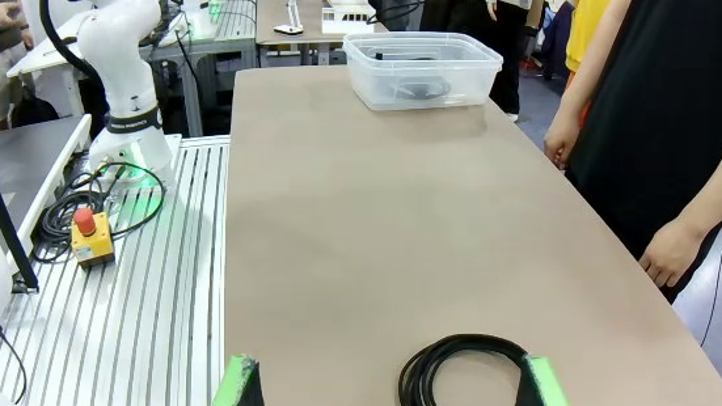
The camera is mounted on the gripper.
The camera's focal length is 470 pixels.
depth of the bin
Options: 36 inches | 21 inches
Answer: 36 inches
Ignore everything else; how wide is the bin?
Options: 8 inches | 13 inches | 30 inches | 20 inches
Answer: 13 inches
